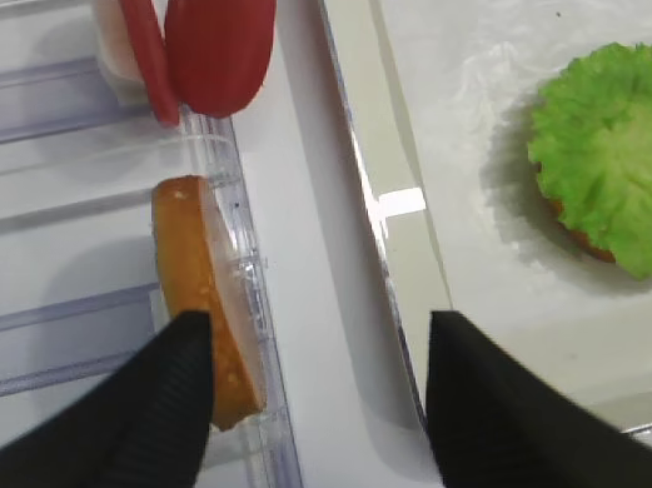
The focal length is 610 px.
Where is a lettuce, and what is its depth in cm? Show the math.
Location: (625, 142)
Edges: (623, 46), (623, 267)
Apparent span = 267 - 46 = 221 px
Real span ~ 11.0 cm
Distance from the camera = focal length * real span / apparent span = 610 * 11.0 / 221 = 30.4 cm
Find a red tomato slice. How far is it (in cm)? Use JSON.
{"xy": [222, 6], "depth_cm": 25.7}
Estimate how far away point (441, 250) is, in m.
0.303
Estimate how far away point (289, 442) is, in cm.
28.3
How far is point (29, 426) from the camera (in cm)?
27.8
